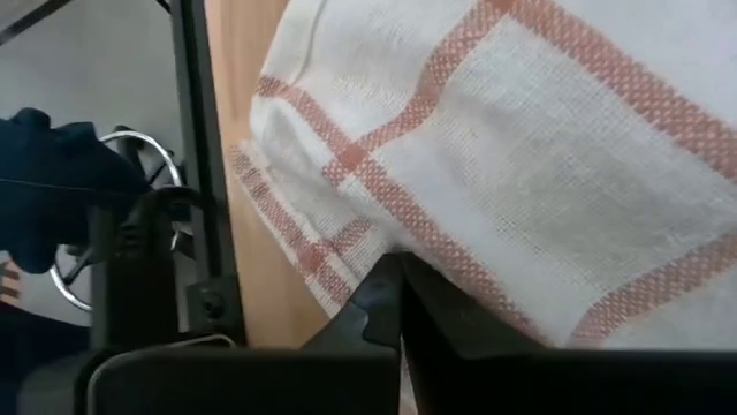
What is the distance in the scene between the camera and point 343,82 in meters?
0.112

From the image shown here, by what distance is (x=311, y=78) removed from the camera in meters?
0.117

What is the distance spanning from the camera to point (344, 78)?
4.40 inches

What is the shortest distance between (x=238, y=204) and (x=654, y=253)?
0.371 feet

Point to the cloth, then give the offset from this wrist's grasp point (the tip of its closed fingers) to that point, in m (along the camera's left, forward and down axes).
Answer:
(426, 221), offset (-0.005, -0.015, -0.015)

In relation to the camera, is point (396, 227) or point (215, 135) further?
point (215, 135)

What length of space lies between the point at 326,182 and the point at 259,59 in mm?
54

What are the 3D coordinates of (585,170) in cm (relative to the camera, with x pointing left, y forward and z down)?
(-4.8, 8.1, -0.8)

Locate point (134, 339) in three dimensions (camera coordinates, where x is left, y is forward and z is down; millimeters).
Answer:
(57, 91, 32)

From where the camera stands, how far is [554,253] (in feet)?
0.283

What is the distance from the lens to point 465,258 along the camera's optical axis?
0.297ft

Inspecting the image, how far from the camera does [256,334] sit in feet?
0.379

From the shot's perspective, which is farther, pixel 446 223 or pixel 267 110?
pixel 267 110

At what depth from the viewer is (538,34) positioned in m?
0.085

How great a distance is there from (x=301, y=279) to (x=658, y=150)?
9.3 cm

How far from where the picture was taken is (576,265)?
0.277 feet

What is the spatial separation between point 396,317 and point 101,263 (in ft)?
0.265
